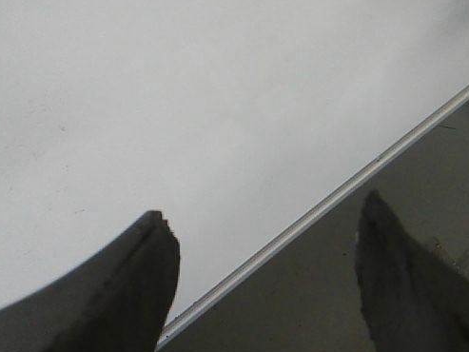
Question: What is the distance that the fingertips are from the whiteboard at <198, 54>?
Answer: about 276 mm

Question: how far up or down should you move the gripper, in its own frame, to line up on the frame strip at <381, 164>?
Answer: 122 mm down

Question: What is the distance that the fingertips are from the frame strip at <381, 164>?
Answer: about 387 mm

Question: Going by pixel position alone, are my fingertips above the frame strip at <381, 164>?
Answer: no

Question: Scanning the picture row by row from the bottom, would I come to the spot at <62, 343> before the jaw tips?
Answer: yes

